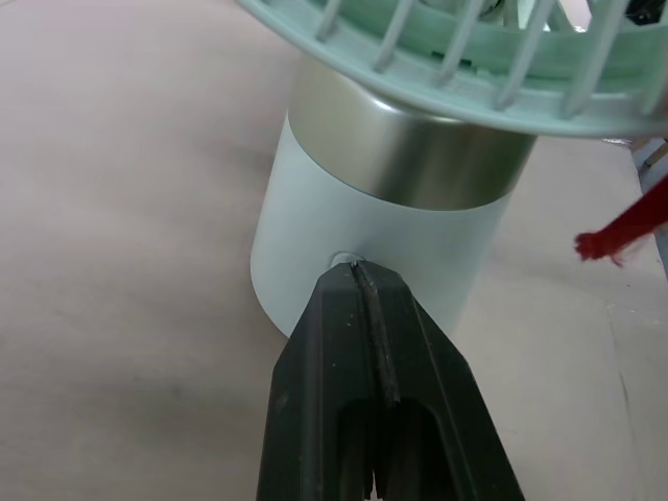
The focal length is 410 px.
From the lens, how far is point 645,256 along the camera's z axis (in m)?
0.193

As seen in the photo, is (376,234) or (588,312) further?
(588,312)

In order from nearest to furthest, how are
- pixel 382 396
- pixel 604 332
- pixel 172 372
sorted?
pixel 382 396, pixel 172 372, pixel 604 332

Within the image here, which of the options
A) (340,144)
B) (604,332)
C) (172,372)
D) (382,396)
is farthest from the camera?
(604,332)

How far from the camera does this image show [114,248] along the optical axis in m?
0.144

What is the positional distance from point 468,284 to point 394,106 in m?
0.061

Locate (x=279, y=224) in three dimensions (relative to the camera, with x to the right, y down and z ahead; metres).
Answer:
(-0.016, -0.007, 0.118)

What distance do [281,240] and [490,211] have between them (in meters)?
0.057

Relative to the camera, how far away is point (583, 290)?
17.2cm

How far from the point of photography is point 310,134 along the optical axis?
0.325 feet

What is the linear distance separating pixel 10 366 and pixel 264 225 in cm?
8.2

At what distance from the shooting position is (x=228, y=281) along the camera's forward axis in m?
0.144

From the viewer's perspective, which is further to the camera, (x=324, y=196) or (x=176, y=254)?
(x=176, y=254)

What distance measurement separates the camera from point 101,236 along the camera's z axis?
0.147m

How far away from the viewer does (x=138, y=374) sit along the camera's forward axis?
118 mm

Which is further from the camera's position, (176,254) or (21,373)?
(176,254)

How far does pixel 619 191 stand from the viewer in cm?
22.8

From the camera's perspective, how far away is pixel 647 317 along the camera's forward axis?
0.550ft

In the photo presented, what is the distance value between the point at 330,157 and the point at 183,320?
7.4 centimetres

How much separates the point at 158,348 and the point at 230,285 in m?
0.031

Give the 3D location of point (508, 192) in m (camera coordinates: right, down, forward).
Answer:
(0.044, -0.014, 0.104)

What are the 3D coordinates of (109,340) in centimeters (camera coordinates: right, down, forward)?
(-6.9, 2.8, 12.3)

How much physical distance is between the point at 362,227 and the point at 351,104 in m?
0.028
